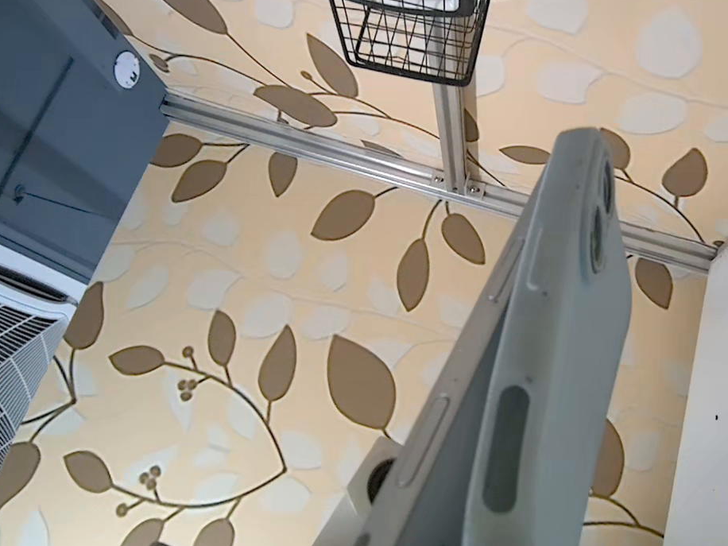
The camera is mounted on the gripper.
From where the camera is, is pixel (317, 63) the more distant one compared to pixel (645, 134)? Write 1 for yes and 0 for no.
1
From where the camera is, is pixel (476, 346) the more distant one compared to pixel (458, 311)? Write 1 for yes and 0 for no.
0
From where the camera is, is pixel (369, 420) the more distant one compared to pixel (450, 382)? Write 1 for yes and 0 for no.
1
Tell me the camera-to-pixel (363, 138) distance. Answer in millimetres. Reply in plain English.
Measured from the camera, pixel (363, 138) is 913 mm away.
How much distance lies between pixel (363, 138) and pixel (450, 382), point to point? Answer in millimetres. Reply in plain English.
The real-world distance between pixel (363, 138) and pixel (450, 382) is approximately 844 mm.
